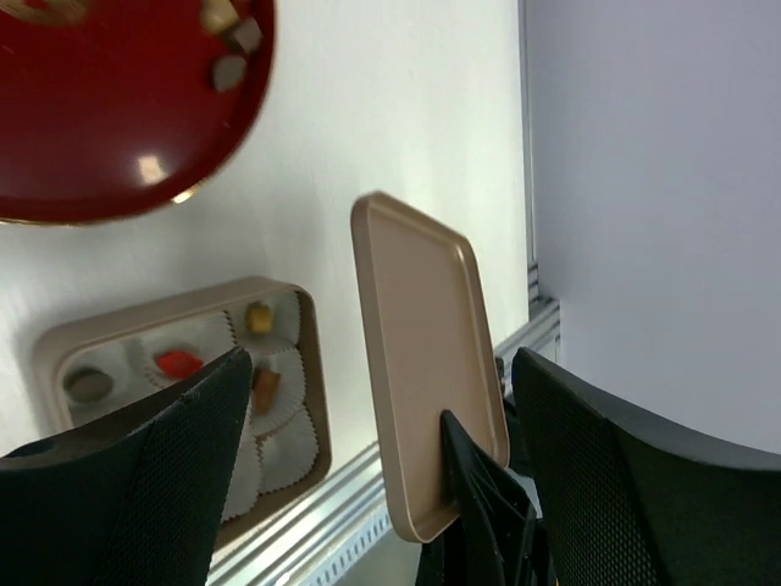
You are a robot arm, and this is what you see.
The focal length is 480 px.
how far sideways is the lid at (430,350) from the tool tip
Right by 2.9cm.
depth of the lid at (430,350)
31.0cm.
Does the plate at (115,121) sit on the left-hand side of the gripper in this picture? (Y/N)
Y.
With 30cm more along my pointing direction, would I still be short of the plate at (115,121)? (Y/N)
N.
You're trying to reach the small brown chocolate at (88,385). Move left or right?
Left.
